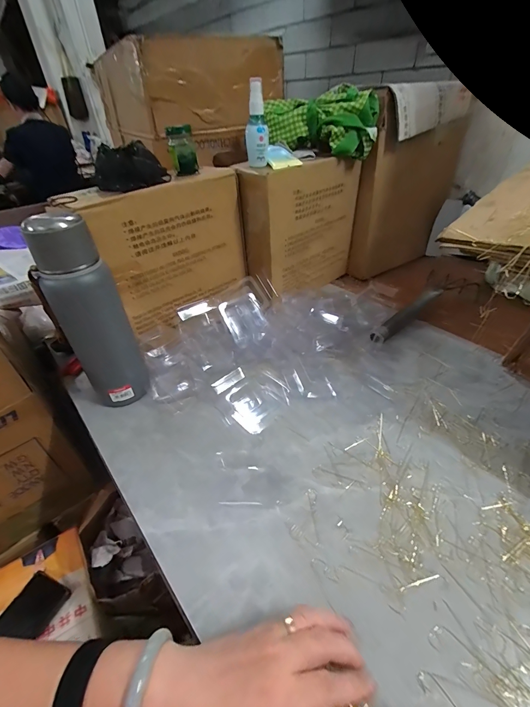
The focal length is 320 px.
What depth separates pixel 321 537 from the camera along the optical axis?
343mm

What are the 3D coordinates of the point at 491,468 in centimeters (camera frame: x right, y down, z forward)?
(28.1, 14.2, 39.8)

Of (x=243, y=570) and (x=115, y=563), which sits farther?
(x=115, y=563)

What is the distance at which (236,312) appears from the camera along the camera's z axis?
1.958 feet

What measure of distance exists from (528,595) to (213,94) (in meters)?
0.922

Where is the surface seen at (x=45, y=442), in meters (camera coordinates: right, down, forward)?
(-0.423, 0.172, 0.618)

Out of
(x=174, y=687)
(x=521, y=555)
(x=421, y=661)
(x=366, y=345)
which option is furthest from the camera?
(x=366, y=345)

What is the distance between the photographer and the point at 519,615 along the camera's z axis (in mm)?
286

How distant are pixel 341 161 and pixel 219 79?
0.996 feet

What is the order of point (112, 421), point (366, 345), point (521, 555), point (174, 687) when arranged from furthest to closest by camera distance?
point (366, 345)
point (112, 421)
point (521, 555)
point (174, 687)

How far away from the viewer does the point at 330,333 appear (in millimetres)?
592

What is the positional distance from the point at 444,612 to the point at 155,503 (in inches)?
12.33

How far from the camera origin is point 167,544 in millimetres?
345

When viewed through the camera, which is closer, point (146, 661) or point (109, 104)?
point (146, 661)

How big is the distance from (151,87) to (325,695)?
89.7cm

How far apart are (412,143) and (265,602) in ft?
2.848

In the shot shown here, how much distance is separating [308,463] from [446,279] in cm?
57.7

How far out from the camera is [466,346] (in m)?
0.594

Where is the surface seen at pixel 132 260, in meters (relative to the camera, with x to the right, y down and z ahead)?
(-0.206, -0.145, 0.499)

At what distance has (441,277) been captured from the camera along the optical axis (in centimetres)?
74.4

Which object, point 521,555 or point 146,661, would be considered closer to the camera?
point 146,661

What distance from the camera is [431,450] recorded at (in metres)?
0.421

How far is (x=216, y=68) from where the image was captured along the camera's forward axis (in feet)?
2.114
